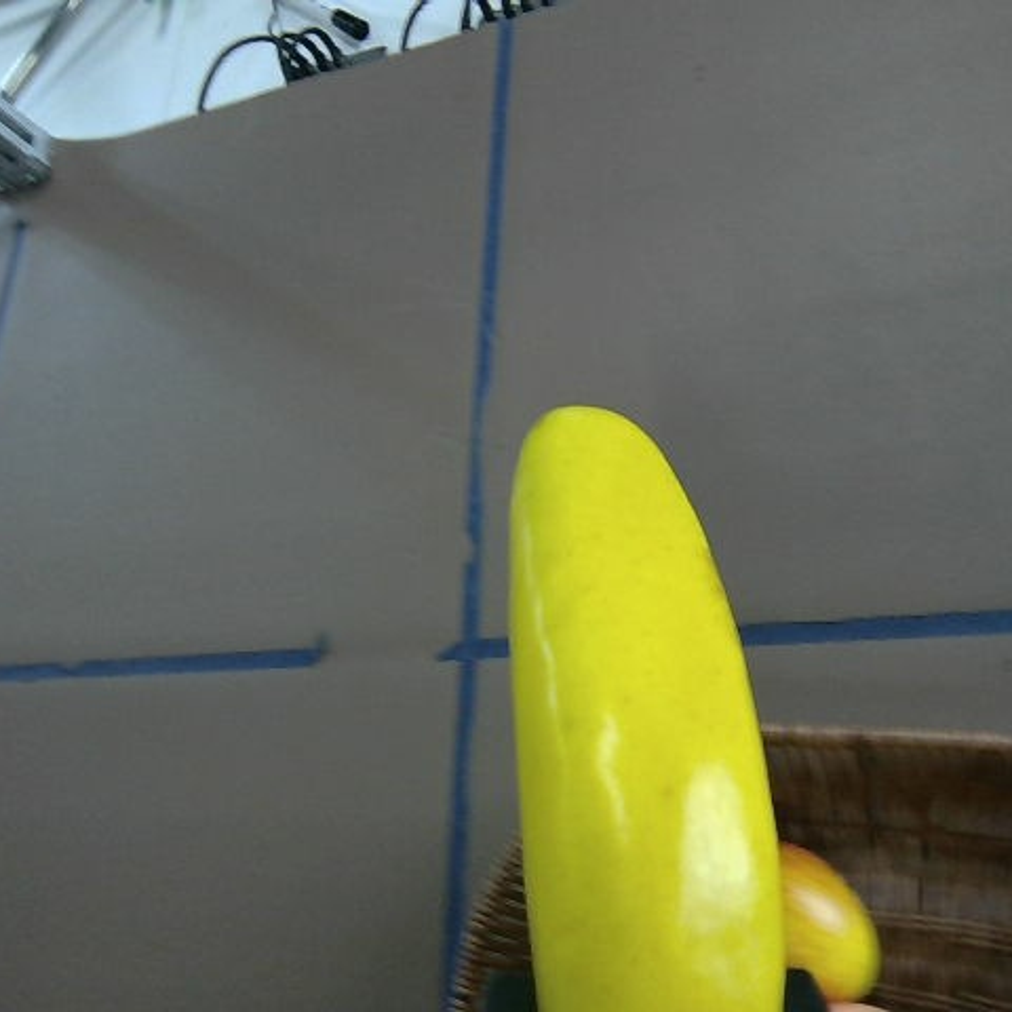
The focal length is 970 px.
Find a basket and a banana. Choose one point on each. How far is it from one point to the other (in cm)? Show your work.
Basket: at (989, 852), depth ≈ 36.2 cm
Banana: at (644, 770), depth ≈ 12.8 cm
Gap in the image plane ≈ 17.7 cm
Depth gap = 36.2 − 12.8 = 23.4 cm
Distance = √(gap in the image plane² + depth gap²) = √(17.7² + 23.4²) = 29.3 cm
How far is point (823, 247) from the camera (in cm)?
48.4
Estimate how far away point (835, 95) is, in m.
0.510
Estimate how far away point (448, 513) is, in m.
0.514
